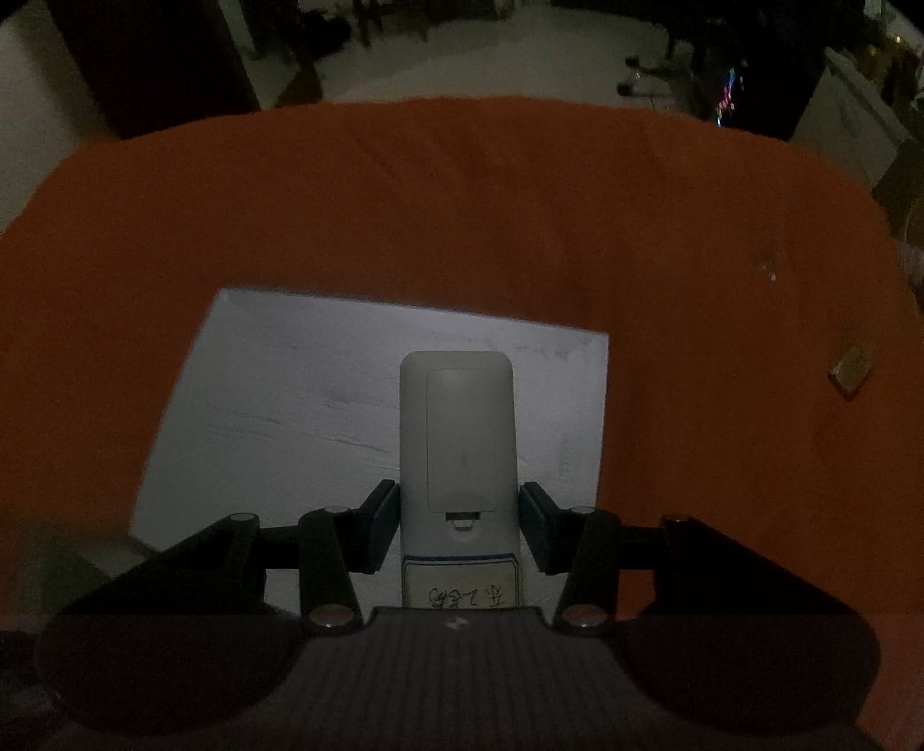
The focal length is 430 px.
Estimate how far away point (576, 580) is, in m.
0.067
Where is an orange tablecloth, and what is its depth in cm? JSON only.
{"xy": [462, 203], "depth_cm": 44.7}
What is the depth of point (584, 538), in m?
0.085
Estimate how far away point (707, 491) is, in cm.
29.8
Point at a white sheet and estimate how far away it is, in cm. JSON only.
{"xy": [289, 405], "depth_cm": 31.9}
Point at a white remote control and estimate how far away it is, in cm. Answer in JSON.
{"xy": [457, 439], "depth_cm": 13.1}
